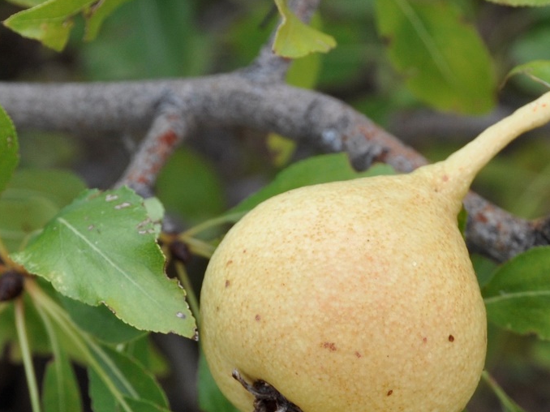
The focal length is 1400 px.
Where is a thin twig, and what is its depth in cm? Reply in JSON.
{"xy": [157, 147], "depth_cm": 16.7}
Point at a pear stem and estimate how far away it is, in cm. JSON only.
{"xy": [520, 124], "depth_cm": 14.3}
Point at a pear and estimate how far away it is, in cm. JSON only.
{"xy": [358, 302], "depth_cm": 12.7}
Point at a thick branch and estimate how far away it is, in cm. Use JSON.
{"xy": [261, 113], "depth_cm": 17.4}
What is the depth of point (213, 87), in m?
0.175
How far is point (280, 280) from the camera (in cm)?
12.8
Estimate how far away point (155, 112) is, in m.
0.177
